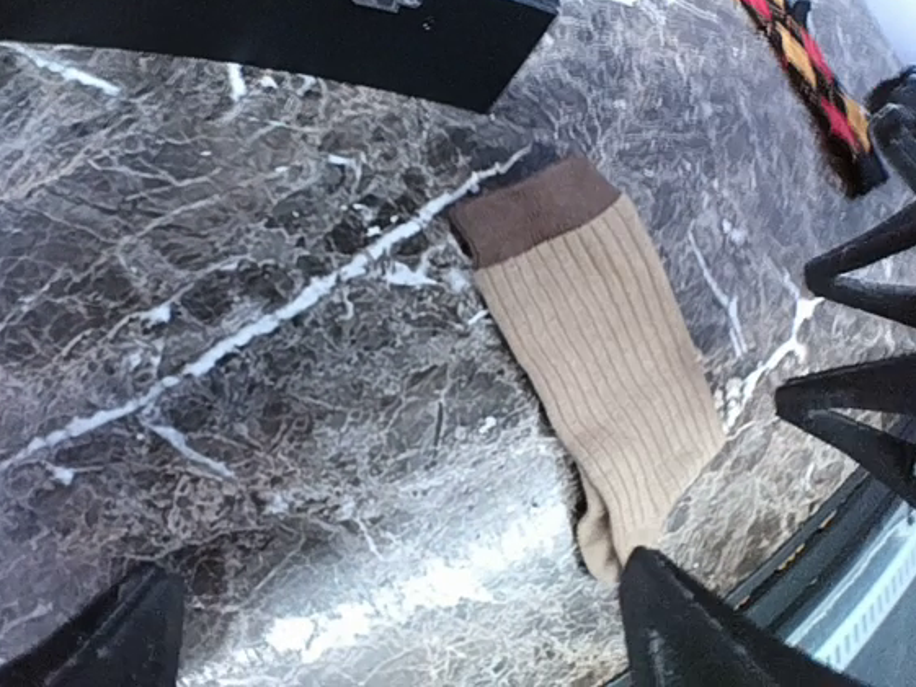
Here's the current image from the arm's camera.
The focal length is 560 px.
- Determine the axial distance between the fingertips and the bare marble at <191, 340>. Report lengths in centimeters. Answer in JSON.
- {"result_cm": 11.3}
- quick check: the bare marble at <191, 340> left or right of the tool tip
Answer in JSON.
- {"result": "left"}
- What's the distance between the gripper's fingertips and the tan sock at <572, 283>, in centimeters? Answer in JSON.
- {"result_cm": 16.6}
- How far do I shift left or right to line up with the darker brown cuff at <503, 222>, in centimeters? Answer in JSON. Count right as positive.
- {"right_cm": 4.4}
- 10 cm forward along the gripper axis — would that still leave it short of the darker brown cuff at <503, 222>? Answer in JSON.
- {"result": true}
